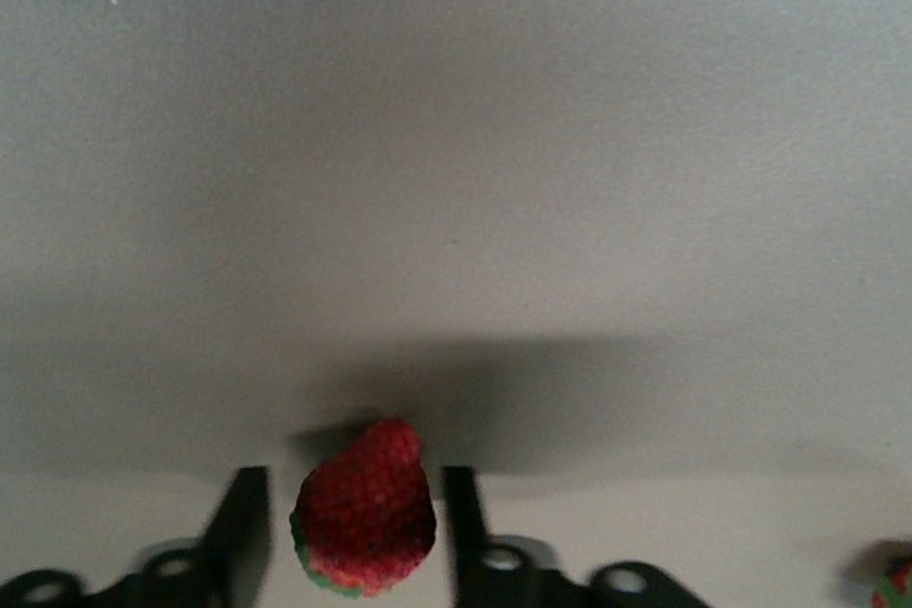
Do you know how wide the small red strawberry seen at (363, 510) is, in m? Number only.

0.031

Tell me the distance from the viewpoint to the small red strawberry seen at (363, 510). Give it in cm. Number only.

14.3

